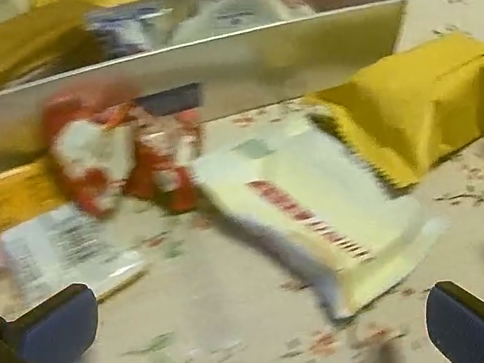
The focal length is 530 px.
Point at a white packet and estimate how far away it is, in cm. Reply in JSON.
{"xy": [320, 221], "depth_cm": 19.3}
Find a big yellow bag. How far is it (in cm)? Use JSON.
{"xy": [418, 108], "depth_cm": 20.6}
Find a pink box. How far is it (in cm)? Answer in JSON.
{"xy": [149, 87], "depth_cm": 22.2}
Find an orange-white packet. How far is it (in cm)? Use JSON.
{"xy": [57, 239], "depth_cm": 18.7}
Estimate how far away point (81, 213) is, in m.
0.20
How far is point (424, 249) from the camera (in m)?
0.19
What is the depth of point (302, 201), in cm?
20.0
